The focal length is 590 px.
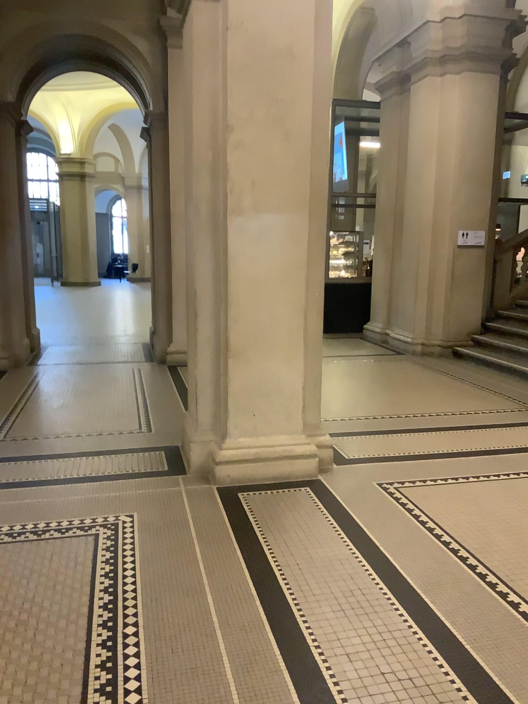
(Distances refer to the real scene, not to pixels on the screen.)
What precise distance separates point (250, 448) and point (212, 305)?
98 cm

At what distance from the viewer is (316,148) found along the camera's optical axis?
12.6ft

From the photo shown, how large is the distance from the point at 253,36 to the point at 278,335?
1.82 metres

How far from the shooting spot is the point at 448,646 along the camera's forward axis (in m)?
2.26

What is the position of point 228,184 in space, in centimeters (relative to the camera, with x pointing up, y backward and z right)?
(98, -360, -21)

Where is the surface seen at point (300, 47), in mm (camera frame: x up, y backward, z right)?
(1859, -3664, 230)

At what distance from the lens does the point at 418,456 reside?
4344 millimetres

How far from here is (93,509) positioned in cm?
342

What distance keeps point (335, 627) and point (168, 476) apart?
185 cm

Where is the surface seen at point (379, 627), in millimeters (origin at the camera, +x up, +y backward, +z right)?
(-1146, -2375, 472)

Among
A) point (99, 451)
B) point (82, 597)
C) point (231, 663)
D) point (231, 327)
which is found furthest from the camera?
point (99, 451)

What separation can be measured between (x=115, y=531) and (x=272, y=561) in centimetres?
88

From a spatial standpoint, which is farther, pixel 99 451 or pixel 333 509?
pixel 99 451

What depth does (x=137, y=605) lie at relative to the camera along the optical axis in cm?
250

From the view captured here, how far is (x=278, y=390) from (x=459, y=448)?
62.8 inches

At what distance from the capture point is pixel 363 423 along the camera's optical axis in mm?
4910

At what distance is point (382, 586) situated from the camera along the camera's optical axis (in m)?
2.66

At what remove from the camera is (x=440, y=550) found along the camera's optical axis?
9.78ft

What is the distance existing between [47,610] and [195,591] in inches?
24.5

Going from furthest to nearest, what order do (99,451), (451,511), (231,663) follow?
(99,451) → (451,511) → (231,663)

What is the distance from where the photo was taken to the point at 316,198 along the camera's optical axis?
3.92m

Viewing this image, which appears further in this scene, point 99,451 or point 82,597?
point 99,451

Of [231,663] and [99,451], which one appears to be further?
[99,451]
